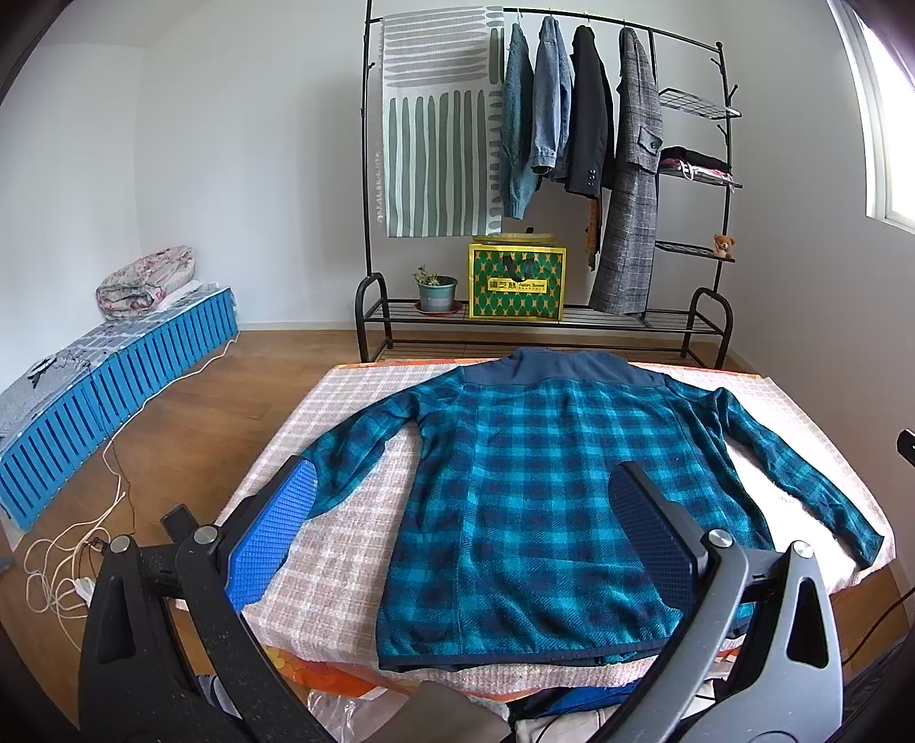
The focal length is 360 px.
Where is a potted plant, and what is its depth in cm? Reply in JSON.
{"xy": [436, 290], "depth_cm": 129.1}
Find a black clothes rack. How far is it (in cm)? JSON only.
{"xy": [643, 323], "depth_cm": 127.7}
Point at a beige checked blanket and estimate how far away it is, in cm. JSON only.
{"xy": [319, 607], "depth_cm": 31.2}
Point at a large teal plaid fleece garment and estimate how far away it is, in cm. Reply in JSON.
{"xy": [513, 560], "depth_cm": 34.7}
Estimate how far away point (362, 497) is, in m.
0.483
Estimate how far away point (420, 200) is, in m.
1.169
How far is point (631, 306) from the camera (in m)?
1.118
